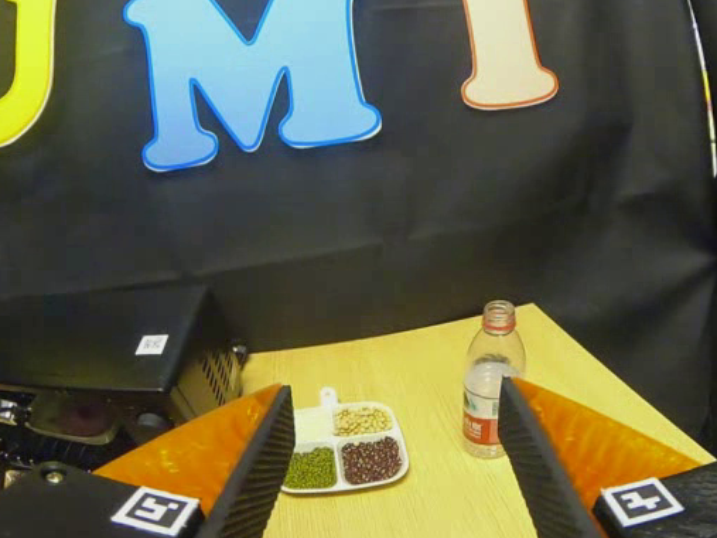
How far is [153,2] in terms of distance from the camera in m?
0.458

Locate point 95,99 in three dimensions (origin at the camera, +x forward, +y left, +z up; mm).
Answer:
(502, 368, 244)

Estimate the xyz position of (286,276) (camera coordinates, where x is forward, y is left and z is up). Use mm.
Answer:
(657, 105, -15)

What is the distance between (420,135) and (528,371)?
41.0 cm

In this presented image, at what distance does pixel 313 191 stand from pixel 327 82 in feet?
0.554

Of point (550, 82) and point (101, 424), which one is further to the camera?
point (550, 82)

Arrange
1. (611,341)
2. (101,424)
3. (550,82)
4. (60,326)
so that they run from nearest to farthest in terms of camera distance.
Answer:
(101,424) → (60,326) → (550,82) → (611,341)

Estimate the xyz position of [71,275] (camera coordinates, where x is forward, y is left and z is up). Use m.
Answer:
(0.600, 0.443, -0.029)

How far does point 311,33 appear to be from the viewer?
51.1 cm

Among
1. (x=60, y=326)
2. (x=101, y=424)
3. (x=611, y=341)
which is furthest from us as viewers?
(x=611, y=341)

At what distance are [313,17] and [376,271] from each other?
0.419 m

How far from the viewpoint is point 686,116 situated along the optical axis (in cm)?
60.4

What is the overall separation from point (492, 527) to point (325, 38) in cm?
67.3

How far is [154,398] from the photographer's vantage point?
367 mm

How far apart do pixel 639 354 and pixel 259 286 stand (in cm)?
72.6

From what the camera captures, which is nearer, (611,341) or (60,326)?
(60,326)

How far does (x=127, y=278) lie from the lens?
0.616m

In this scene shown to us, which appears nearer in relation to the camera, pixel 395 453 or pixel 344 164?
pixel 395 453

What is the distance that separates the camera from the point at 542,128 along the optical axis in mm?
610

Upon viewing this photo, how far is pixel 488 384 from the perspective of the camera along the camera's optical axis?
16.02 inches

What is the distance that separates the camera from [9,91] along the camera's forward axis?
45.9 centimetres

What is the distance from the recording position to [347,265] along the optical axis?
0.664 metres

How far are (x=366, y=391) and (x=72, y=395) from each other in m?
0.385
